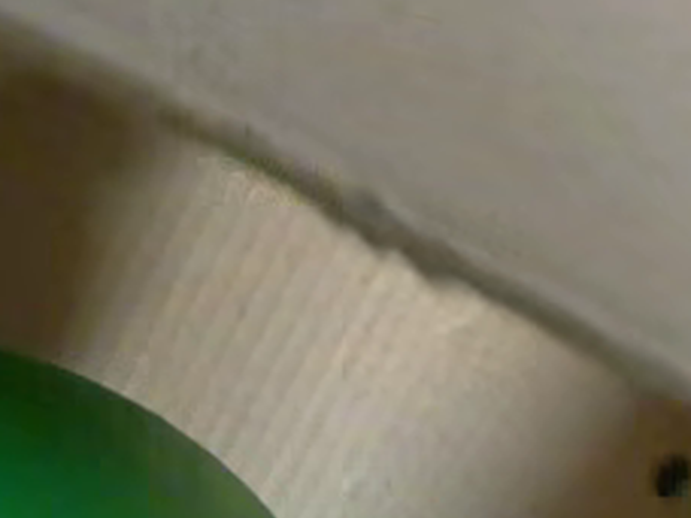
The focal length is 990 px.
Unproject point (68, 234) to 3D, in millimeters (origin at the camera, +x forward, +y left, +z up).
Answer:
(144, 41, 3)

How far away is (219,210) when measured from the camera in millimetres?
146

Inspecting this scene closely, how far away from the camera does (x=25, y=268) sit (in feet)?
0.47

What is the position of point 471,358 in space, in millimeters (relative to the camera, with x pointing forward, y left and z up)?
(152, -19, -16)

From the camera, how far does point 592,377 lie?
0.15 metres

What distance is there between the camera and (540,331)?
0.499ft

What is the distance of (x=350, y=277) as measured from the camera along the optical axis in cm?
14.9

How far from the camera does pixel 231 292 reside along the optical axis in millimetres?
148

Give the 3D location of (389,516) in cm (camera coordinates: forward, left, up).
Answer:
(15.4, -0.7, -4.1)

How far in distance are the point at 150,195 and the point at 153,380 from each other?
2.8 cm

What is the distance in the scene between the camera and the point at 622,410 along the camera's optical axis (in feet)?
0.51

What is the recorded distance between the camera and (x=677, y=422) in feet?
0.51

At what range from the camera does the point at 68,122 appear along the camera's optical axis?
14.2 cm
